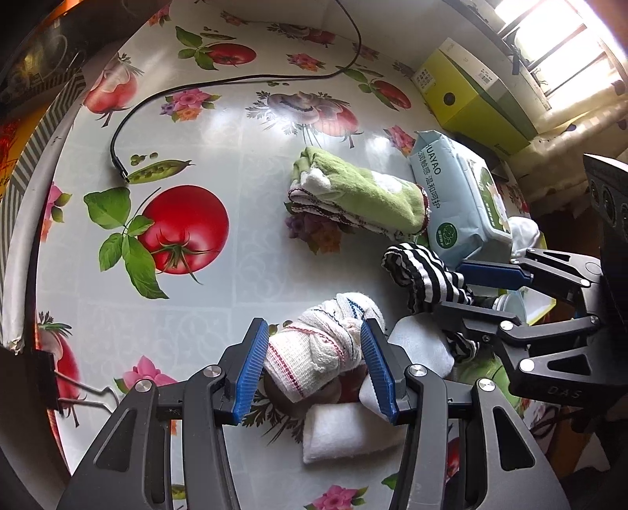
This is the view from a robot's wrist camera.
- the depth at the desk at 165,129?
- Around 6.3 in
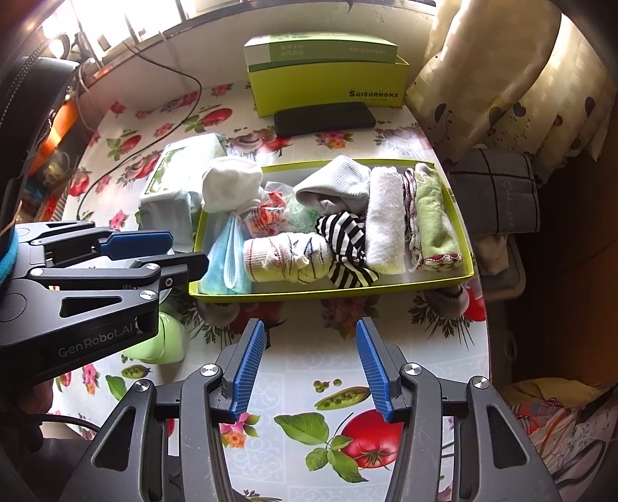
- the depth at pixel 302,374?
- Around 8.2 in
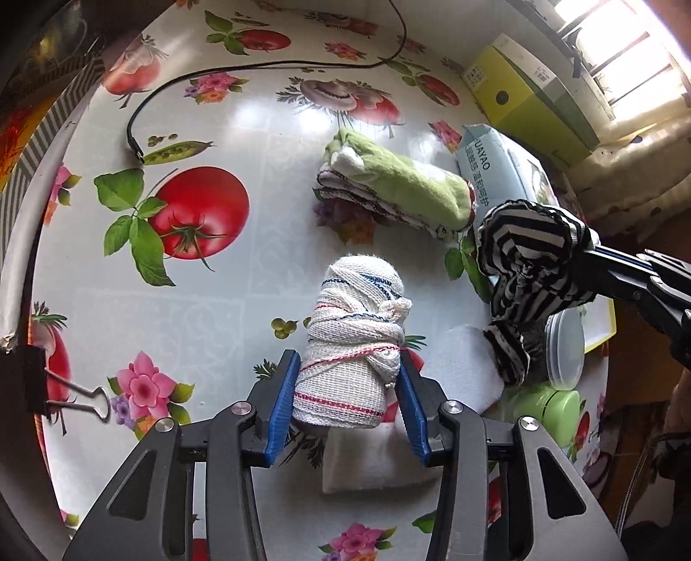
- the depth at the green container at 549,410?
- Around 5.8 in
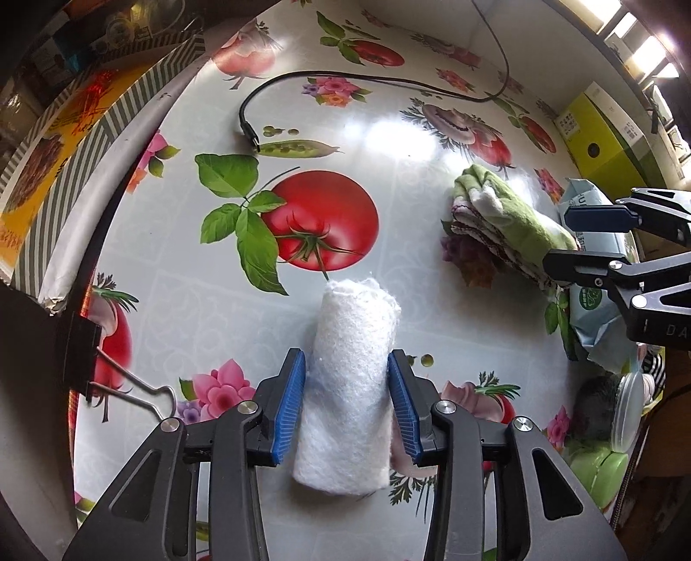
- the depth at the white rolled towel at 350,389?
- Around 4.1 in
